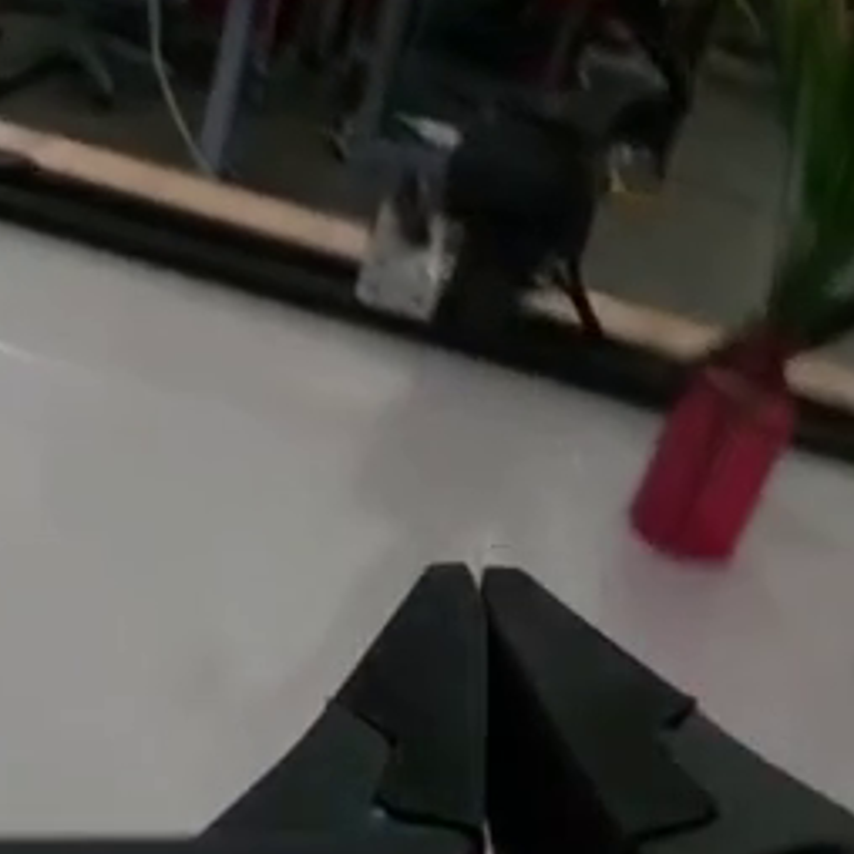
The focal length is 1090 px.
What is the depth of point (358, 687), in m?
0.08
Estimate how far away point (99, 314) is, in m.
0.63
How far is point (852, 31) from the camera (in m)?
0.46
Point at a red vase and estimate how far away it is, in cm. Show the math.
Position in the image: (731, 421)
Edge pixels: (665, 552), (770, 349)
Apparent span = √((770 - 665)² + (552 - 349)²) = 229 px
Physical span ≈ 11.8 cm
Depth = focal length × physical span / apparent span = 1090 × 11.8 / 229 = 56.2 cm
